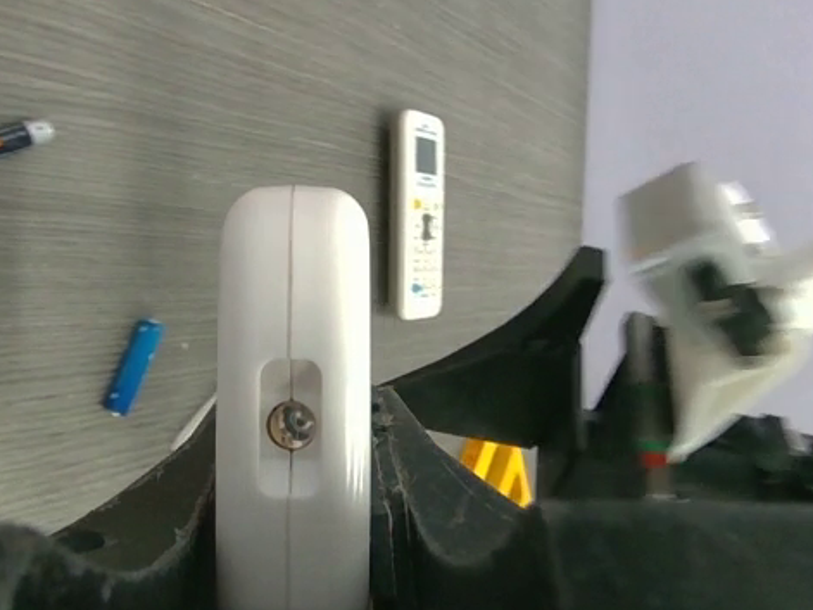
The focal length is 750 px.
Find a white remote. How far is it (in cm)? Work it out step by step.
Position in the image: (416, 173)
Opposite edges: (418, 111), (418, 318)
Span in the image = 318 - 111 = 207 px
Physical span ≈ 13.1 cm
Distance = focal length * physical span / span in the image = 750 * 13.1 / 207 = 47.5 cm
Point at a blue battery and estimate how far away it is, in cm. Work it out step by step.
Position in the image: (137, 358)
Opposite edges: (113, 414), (153, 320)
Span in the image = sqrt((153 - 113)^2 + (414 - 320)^2) = 102 px
Physical span ≈ 4.2 cm
Distance = focal length * physical span / span in the image = 750 * 4.2 / 102 = 30.9 cm
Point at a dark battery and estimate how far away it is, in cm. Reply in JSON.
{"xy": [9, 139], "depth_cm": 26.0}
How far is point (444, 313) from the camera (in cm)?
56.0
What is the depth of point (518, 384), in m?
0.307
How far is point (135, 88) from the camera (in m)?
0.315
